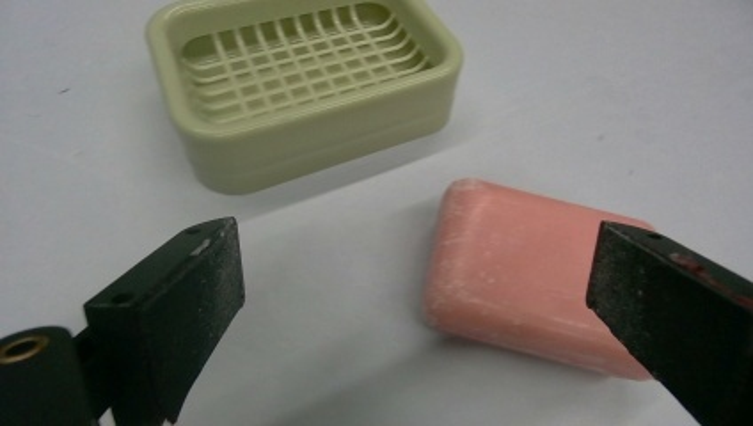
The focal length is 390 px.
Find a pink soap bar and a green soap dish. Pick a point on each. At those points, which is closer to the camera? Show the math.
Pink soap bar: at (523, 274), depth ~ 12.1 cm
Green soap dish: at (302, 84), depth ~ 17.0 cm
Compare the depths: 12.1 < 17.0
Closer to the camera: pink soap bar
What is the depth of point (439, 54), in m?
0.170
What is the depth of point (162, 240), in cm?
14.6
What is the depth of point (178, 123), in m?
0.135
